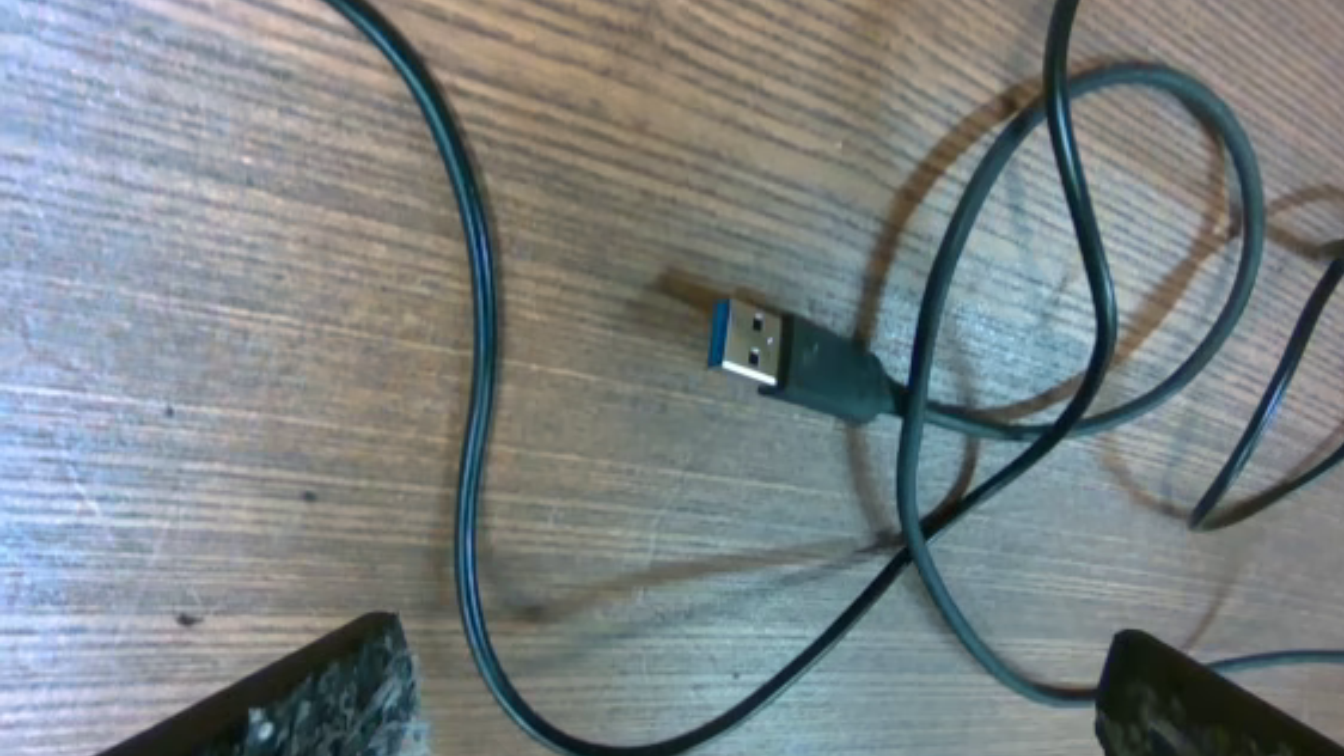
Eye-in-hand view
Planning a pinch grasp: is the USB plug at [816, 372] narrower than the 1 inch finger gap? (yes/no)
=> Yes
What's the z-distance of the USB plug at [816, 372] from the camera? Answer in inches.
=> I'd say 5.5 inches.
